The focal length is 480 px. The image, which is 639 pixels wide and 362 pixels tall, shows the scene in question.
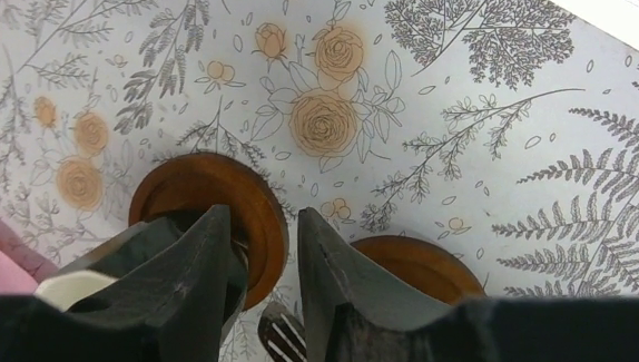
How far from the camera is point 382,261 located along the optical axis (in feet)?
0.921

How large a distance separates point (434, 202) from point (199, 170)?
0.454 ft

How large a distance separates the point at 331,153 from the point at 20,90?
223 millimetres

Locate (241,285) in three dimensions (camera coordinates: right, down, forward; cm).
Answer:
(-4.5, 5.9, 27.2)

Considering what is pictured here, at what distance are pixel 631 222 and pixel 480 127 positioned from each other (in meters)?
0.088

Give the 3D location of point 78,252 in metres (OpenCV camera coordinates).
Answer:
(-0.180, 0.054, 0.343)

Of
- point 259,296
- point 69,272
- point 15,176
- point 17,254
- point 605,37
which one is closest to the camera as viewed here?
point 69,272

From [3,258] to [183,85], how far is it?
7.83 inches

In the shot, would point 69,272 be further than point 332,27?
No

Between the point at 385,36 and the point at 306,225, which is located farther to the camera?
the point at 385,36

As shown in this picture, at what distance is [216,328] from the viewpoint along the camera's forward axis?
115 millimetres

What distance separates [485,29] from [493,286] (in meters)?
0.141

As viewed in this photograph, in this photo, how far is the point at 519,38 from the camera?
9.62 inches

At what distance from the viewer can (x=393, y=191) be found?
28.0 cm

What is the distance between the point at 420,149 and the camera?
27.0cm

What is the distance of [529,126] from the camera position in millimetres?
256

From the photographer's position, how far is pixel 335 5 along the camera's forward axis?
0.256 metres

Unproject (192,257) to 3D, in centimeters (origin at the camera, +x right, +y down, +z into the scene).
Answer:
(-2.7, 1.6, 9.9)

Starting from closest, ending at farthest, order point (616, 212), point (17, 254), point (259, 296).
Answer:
point (616, 212)
point (259, 296)
point (17, 254)

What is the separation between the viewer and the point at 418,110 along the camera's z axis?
26.4 centimetres

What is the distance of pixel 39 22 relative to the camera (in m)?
0.295

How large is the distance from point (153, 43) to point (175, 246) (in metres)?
0.217

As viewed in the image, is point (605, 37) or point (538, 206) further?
point (538, 206)
